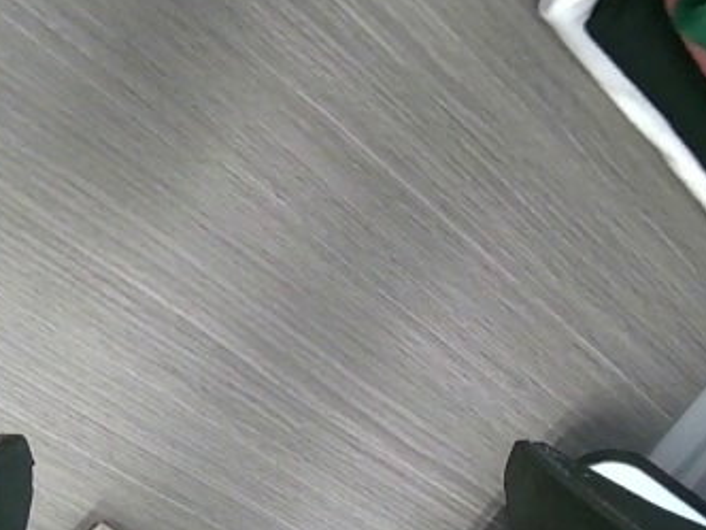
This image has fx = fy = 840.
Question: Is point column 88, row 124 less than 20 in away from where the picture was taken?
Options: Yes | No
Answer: Yes

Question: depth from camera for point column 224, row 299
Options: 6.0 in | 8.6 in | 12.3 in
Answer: 12.3 in

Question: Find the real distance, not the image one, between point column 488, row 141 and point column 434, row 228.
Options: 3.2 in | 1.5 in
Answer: 1.5 in

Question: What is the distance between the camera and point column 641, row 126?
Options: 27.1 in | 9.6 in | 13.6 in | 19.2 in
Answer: 13.6 in

